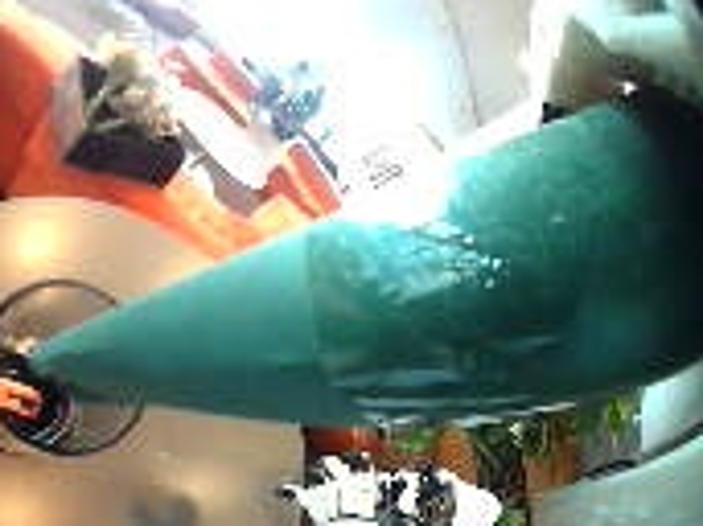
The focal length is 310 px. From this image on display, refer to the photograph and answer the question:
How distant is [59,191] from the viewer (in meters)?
0.563

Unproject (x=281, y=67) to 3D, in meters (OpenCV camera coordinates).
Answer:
(-0.792, -2.848, 4.016)

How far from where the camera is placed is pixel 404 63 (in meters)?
4.214

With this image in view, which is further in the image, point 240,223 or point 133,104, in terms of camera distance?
point 240,223

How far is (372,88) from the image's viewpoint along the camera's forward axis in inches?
175.99

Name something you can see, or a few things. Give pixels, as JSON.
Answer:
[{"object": "vase", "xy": [39, 388]}, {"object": "wrap", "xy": [491, 285]}]

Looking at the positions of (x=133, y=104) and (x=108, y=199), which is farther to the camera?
(x=133, y=104)

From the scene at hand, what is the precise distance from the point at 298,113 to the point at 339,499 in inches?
193.99

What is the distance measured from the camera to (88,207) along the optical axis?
1.405 feet

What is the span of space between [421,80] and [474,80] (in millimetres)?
830

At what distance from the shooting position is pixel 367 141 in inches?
194.29

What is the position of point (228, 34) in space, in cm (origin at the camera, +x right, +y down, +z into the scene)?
(-140.2, -324.1, 349.2)

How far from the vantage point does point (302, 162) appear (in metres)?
3.599

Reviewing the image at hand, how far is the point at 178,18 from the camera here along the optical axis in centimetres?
310.2

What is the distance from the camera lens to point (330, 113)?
4.599 metres

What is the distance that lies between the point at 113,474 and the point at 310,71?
4971mm

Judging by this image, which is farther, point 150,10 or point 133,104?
point 150,10

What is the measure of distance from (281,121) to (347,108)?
3.364 ft
